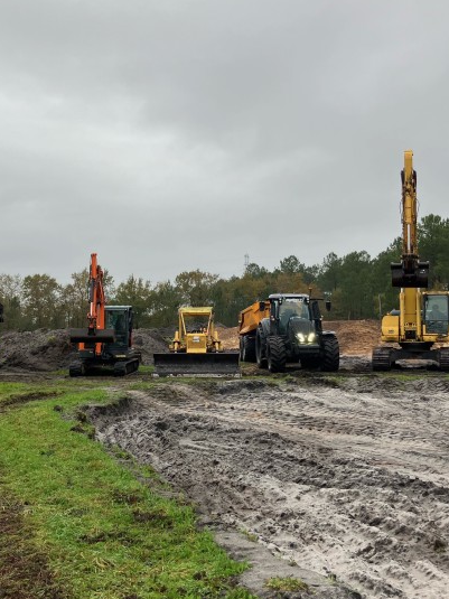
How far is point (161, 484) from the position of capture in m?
7.69

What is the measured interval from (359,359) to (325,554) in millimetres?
26525

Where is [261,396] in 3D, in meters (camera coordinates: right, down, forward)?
(0.92, 2.46, 16.28)

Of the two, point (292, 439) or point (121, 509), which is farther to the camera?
point (292, 439)

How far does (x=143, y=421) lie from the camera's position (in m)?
12.6

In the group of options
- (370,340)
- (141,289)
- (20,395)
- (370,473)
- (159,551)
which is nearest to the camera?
(159,551)

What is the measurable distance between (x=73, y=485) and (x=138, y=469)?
1170 millimetres

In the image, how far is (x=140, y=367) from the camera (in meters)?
27.9

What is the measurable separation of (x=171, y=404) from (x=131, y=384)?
13.7 feet

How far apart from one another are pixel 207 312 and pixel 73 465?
775 inches

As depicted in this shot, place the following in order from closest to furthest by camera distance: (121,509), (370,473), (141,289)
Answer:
(121,509), (370,473), (141,289)

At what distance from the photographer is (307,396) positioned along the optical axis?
1593 centimetres

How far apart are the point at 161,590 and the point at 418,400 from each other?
39.2 feet

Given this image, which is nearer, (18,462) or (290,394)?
(18,462)

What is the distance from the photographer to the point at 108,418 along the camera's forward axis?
13.3 metres

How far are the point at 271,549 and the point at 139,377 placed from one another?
17168 mm

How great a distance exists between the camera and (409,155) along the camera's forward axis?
22.0m

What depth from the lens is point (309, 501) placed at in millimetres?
6863

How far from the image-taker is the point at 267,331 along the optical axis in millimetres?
23730

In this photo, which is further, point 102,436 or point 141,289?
point 141,289

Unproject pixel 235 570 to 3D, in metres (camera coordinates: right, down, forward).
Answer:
(0.08, 2.01, 4.78)

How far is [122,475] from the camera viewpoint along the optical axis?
311 inches

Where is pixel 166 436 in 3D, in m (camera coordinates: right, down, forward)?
(-0.99, 2.33, 10.92)
